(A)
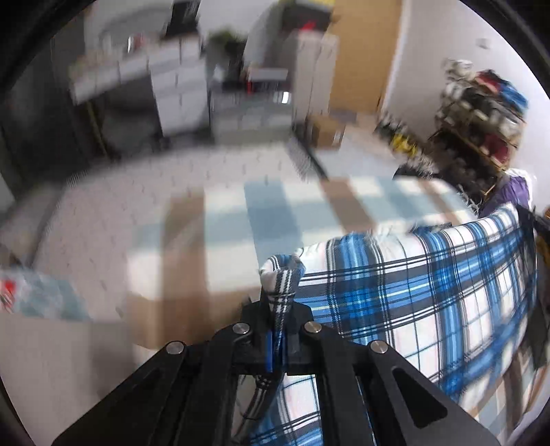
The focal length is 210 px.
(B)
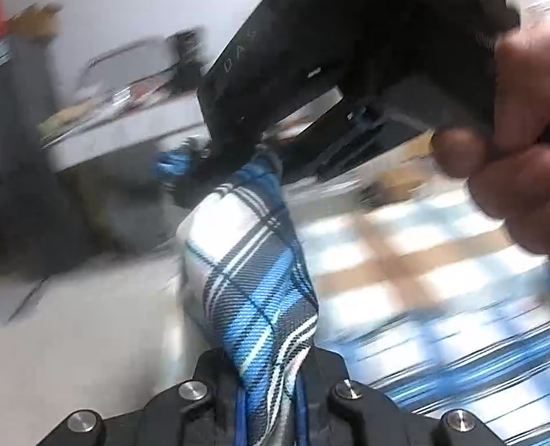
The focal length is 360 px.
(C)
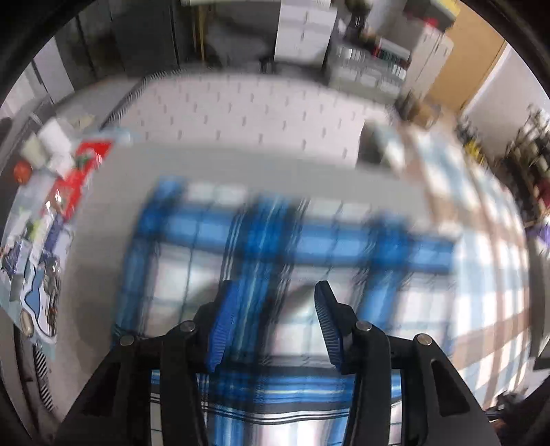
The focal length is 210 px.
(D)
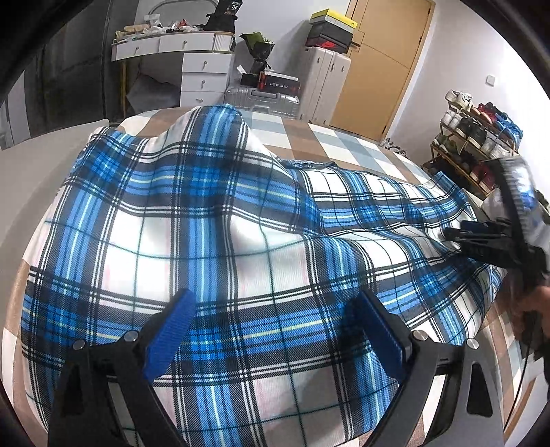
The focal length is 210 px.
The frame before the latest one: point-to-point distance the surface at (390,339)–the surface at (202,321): 0.08 metres
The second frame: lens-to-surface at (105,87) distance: 1.91 metres
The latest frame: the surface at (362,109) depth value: 1.81 metres
